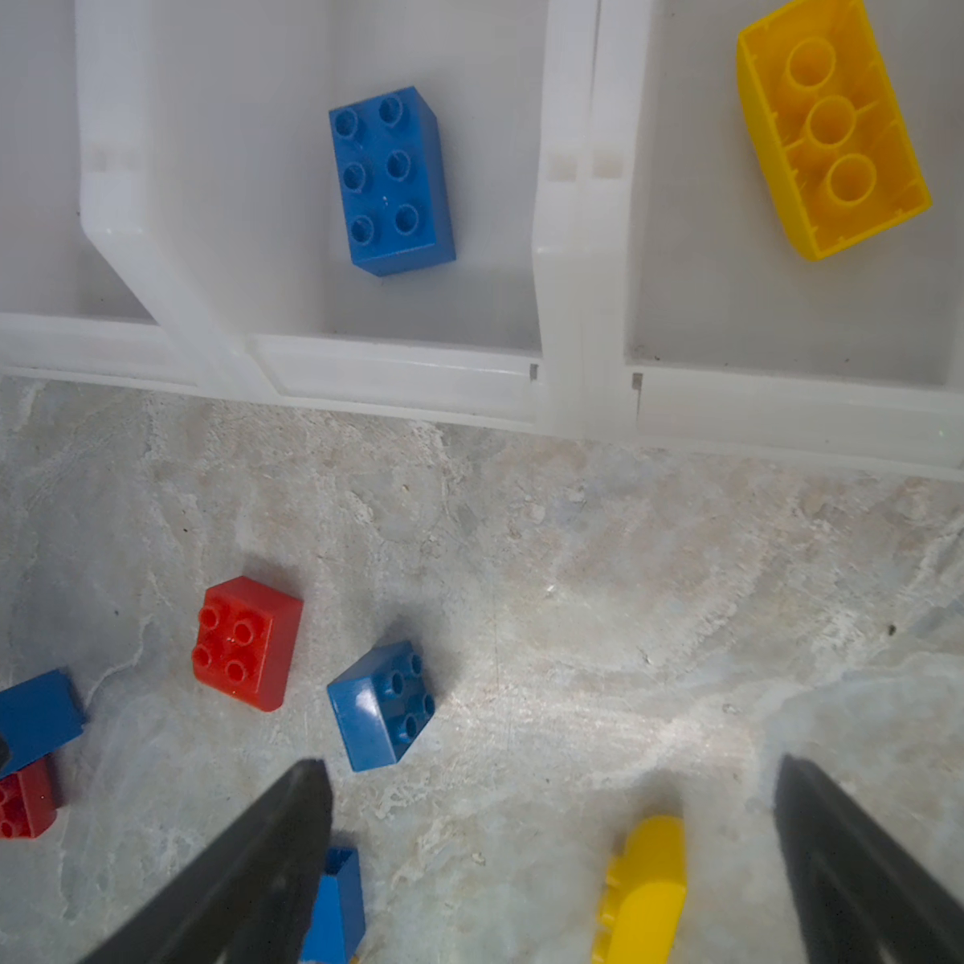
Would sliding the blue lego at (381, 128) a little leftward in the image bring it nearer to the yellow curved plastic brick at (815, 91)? no
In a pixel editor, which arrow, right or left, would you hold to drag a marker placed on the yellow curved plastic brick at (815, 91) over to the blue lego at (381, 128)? left
